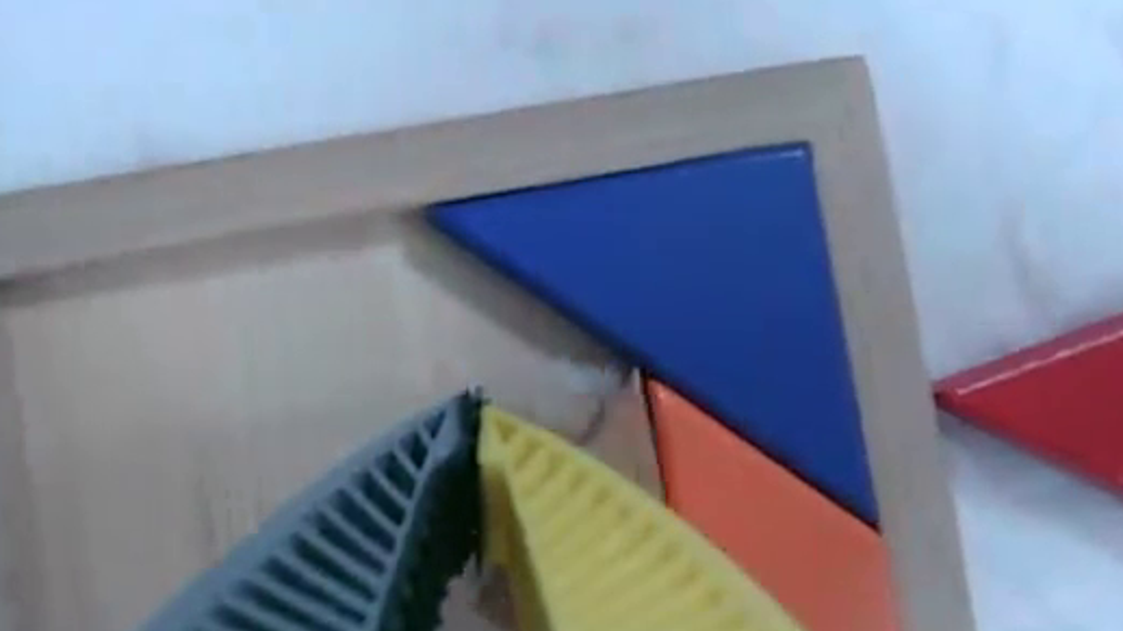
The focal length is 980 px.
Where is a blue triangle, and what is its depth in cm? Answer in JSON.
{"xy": [692, 265], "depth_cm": 12.1}
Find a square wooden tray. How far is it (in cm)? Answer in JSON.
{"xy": [148, 352], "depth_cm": 12.4}
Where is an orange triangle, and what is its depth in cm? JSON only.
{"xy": [807, 549], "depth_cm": 11.9}
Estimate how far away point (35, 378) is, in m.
0.122
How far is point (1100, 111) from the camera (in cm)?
13.4
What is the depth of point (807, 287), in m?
0.121
